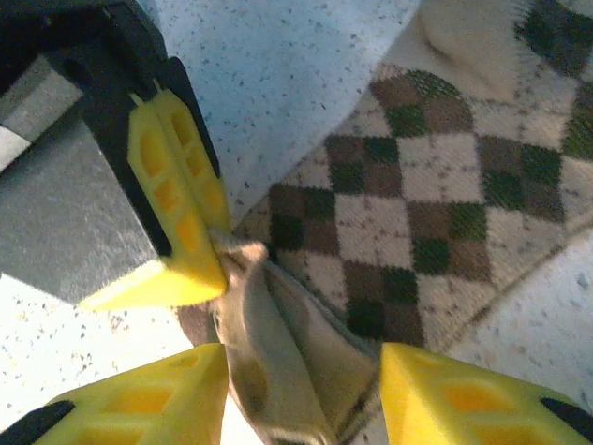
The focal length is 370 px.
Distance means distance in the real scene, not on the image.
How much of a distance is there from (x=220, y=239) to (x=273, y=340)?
34 millimetres

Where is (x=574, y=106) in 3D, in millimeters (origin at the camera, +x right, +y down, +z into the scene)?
(91, -38, 119)

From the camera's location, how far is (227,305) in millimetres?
113

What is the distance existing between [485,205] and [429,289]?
0.034m

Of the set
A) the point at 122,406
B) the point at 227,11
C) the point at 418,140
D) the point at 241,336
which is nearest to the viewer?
the point at 122,406

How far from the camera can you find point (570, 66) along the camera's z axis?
0.123m

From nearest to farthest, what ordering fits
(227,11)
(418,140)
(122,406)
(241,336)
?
(122,406)
(241,336)
(418,140)
(227,11)

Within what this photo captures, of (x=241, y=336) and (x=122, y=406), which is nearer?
(x=122, y=406)

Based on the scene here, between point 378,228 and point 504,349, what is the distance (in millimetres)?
54

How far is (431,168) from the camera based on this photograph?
0.422 ft

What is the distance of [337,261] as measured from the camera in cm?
13.1

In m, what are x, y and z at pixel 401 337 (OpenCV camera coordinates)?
(0.034, 0.038, 0.119)

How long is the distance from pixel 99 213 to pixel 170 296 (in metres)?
0.036

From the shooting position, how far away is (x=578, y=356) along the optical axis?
0.343 feet

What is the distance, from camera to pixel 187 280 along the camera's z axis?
0.096m

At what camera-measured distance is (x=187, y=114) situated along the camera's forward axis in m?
0.107

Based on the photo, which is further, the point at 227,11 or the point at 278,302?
the point at 227,11

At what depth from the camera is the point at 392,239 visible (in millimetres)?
127

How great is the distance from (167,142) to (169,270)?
3.2cm

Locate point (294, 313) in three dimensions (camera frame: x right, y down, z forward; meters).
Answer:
(-0.001, 0.029, 0.118)

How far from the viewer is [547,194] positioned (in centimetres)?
11.7

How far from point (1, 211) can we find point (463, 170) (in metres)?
0.131

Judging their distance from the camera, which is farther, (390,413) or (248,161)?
(248,161)
